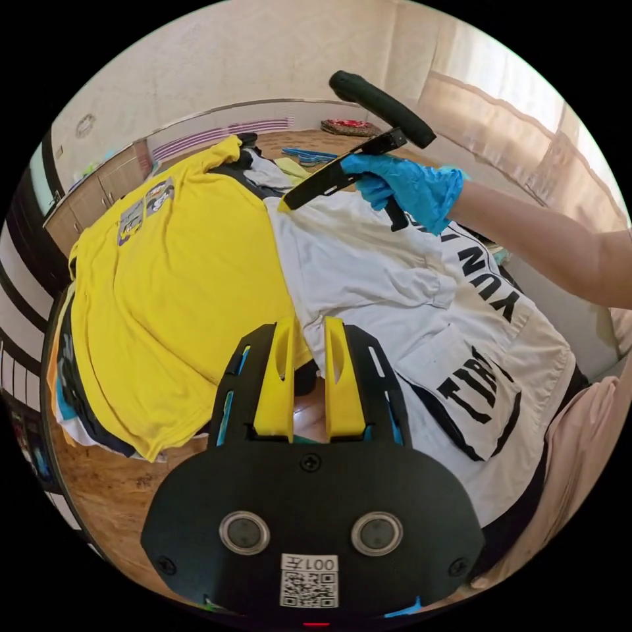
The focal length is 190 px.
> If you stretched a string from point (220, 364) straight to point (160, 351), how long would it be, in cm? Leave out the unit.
7.4
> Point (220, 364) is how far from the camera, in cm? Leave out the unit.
18.1
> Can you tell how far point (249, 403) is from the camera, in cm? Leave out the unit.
6.8
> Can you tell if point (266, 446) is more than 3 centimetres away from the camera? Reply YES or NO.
YES
